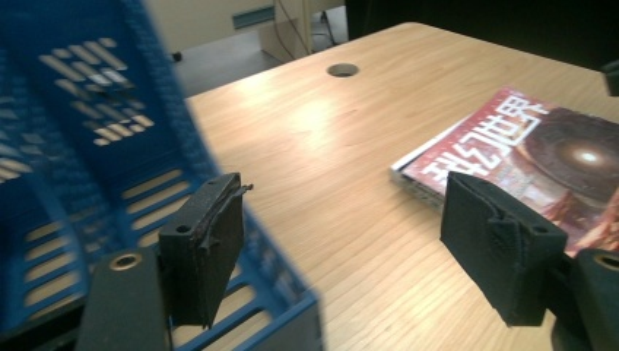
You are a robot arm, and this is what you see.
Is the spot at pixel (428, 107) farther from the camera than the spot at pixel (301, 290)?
yes
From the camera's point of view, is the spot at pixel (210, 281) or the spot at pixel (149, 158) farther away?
spot at pixel (149, 158)
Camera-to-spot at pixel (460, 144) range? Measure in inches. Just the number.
11.3
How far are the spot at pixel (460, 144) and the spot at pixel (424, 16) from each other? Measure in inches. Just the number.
57.5
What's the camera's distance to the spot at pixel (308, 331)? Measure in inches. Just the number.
5.3
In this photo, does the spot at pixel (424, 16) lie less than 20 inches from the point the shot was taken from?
no
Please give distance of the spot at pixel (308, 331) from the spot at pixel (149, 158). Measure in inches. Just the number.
10.3
